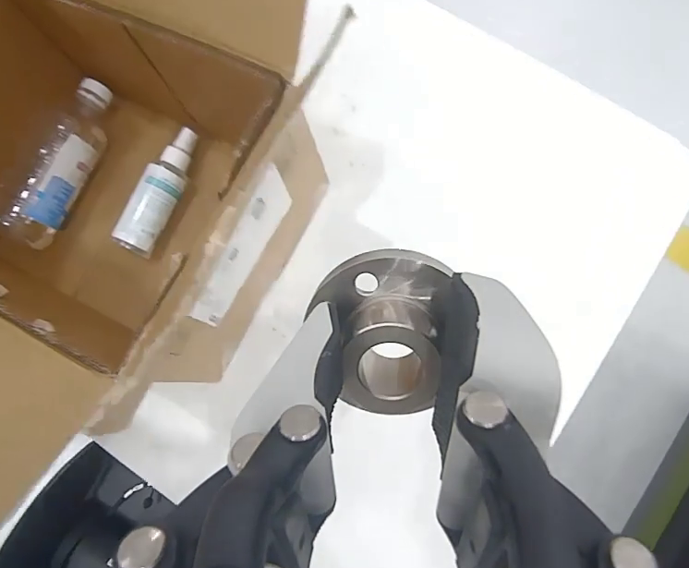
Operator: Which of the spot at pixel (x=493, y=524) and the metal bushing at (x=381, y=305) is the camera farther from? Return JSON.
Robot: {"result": "metal bushing at (x=381, y=305)"}
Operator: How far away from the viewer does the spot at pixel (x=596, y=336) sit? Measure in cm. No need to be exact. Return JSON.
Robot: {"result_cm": 41}
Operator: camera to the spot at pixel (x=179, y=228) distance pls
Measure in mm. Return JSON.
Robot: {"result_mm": 488}
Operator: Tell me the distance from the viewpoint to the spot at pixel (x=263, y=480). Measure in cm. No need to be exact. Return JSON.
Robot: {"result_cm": 8}
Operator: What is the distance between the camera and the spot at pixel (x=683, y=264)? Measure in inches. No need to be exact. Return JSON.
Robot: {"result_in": 39}
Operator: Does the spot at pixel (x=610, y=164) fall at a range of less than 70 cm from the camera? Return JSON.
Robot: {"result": true}
